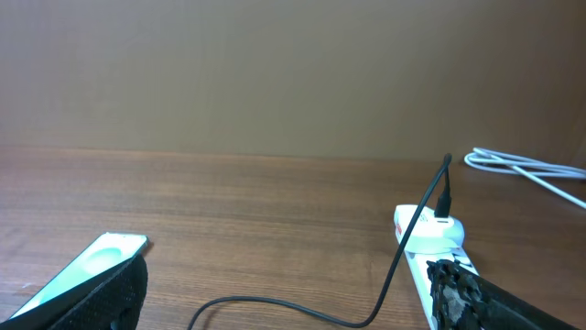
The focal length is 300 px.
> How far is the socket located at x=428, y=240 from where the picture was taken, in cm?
32.7 cm.
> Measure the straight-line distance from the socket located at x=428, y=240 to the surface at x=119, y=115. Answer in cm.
64.2 cm.
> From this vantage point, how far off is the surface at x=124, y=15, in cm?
55.5 cm.
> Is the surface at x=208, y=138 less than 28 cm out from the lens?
No.
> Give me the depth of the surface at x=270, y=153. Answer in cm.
65.5 cm.
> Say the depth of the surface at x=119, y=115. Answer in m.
0.642 m.
